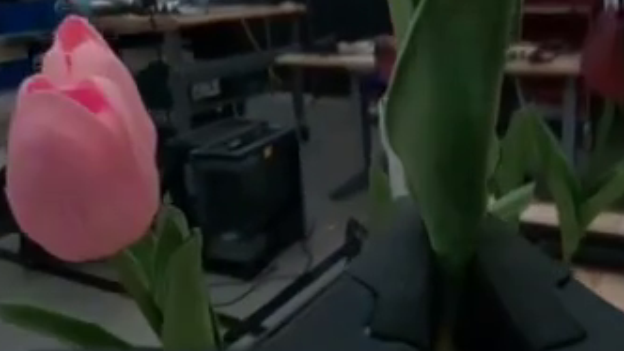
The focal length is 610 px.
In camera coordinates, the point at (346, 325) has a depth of 6 cm.
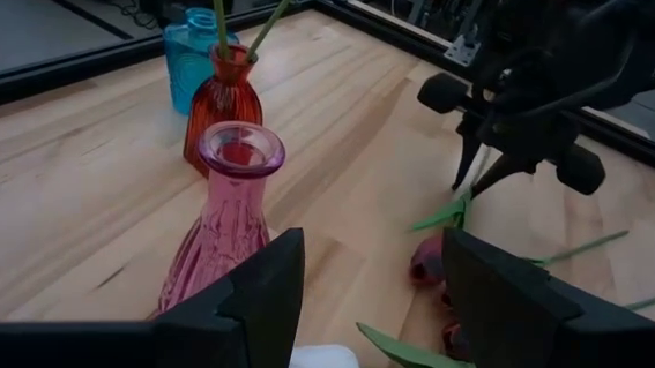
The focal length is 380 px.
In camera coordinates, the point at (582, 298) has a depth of 6 cm.
